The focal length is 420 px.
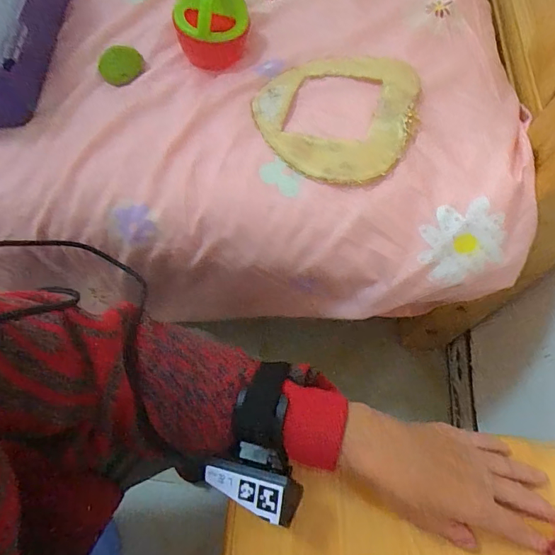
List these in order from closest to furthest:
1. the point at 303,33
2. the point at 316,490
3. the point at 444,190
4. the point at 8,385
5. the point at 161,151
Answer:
the point at 8,385 < the point at 316,490 < the point at 444,190 < the point at 161,151 < the point at 303,33

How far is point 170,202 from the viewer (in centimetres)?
41.2

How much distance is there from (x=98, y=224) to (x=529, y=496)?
435 mm

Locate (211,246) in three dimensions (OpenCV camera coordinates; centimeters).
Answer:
(-6.5, -3.0, 41.6)

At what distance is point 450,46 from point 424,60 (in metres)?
0.04

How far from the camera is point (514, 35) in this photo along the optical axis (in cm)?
49.3

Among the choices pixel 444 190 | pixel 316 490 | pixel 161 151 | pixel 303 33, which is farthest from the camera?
pixel 303 33

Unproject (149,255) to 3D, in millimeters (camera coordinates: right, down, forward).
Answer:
(-132, -23, 432)

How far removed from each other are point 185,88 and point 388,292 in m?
0.31

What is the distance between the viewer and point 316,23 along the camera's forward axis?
1.684 ft

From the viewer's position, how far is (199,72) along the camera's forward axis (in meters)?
0.48

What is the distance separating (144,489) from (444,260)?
0.63 m

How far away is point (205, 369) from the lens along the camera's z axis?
303 millimetres

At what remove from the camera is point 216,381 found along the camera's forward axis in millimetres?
298

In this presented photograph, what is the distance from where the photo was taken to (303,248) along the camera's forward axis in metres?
0.41

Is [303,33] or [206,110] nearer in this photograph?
[206,110]

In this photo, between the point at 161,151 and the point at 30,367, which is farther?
the point at 161,151

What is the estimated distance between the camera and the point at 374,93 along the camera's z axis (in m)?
0.43

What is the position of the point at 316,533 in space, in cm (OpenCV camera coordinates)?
(3.1, 19.9, 32.8)

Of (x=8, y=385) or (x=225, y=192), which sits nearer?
(x=8, y=385)

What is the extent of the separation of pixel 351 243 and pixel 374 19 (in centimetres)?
29.8

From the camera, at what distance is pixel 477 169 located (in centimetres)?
38.5

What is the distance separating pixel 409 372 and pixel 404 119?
0.54 m
